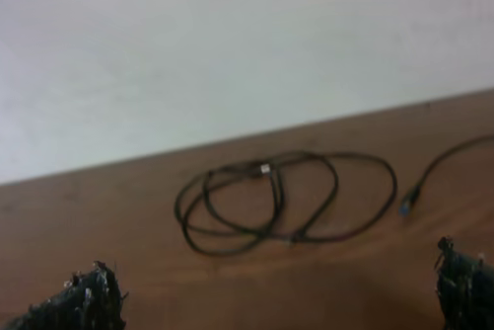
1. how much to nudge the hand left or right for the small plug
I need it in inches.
right by 6.4
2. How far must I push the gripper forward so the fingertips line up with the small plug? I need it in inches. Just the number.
10.1
